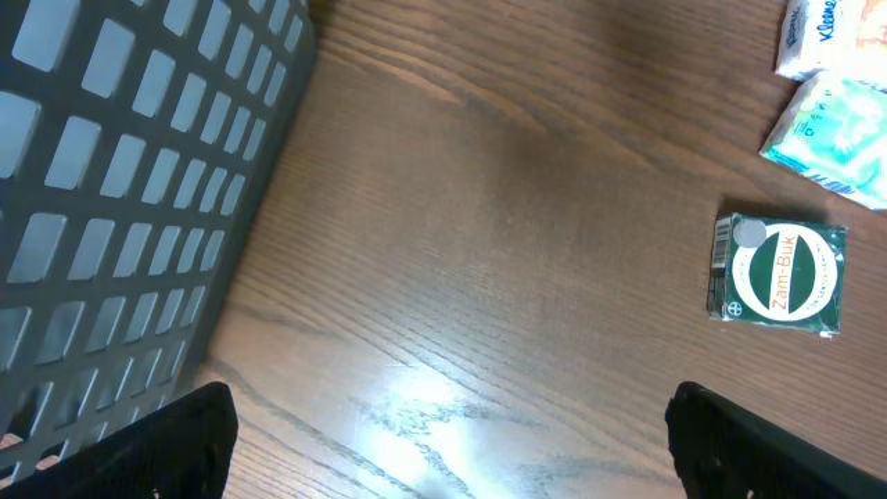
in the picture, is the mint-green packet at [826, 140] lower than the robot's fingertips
no

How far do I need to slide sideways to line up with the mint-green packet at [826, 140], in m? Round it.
right: 0.22

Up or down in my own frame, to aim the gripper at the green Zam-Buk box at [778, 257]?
down

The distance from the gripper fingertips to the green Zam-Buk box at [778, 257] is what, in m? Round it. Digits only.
0.25

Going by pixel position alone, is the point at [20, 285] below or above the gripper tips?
above

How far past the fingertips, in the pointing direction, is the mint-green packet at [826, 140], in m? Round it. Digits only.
0.18

